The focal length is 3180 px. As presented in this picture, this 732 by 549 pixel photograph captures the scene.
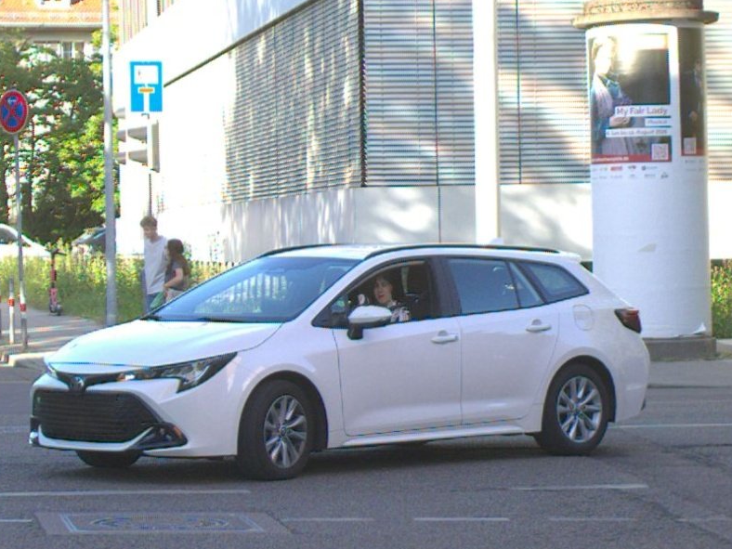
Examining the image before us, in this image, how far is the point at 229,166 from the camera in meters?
71.2

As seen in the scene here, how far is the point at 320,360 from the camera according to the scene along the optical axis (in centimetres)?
1957

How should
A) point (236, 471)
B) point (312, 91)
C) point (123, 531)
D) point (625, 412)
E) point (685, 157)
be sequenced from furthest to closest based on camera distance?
point (312, 91)
point (685, 157)
point (625, 412)
point (236, 471)
point (123, 531)

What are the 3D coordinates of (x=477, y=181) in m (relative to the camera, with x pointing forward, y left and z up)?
(47.20, -1.64, 1.36)

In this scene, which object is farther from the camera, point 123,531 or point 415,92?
point 415,92

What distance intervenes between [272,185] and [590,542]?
1833 inches

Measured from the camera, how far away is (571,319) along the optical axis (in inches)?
831

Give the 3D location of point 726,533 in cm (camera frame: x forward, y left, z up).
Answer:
(1650, -186, -133)

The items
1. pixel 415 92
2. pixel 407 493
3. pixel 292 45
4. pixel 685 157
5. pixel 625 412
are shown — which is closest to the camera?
pixel 407 493

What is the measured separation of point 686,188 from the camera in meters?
36.3

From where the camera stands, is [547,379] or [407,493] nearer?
[407,493]

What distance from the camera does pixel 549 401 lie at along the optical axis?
20933 millimetres

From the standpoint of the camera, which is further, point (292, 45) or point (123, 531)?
point (292, 45)

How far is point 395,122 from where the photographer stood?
4704 cm

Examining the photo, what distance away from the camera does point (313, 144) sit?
5591 cm

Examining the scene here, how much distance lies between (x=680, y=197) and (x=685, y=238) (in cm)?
47

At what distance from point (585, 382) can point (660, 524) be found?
424 centimetres

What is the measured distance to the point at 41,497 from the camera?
18495 millimetres

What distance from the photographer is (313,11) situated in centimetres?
5501

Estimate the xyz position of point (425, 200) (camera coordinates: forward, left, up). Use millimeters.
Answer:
(47065, -882, 1091)

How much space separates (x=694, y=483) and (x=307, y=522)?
3.33 metres

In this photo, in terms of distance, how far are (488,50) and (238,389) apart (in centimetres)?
2844

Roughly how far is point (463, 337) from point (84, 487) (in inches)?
110
